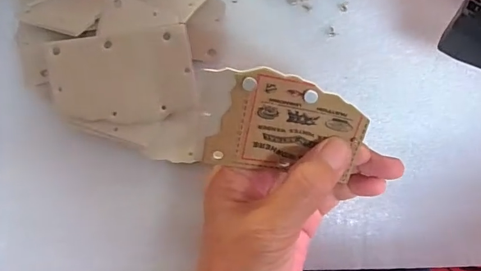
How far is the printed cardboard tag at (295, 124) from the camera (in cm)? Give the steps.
Opposite edges: (205, 138), (364, 137)
Actual size ≈ 8.2 cm
Size in the image = √((364 − 205)² + (138 − 137)²) = 159 px
Focal length ≈ 410 px
Distance from the camera = focal length × actual size / size in the image = 410 × 8.2 / 159 = 21.1 cm
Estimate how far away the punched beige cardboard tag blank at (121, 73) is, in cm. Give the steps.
Opposite edges: (49, 90), (192, 69)
Actual size ≈ 9.0 cm
Size in the image = √((192 − 49)² + (90 − 69)²) = 145 px
Distance from the camera = focal length × actual size / size in the image = 410 × 9.0 / 145 = 25.4 cm
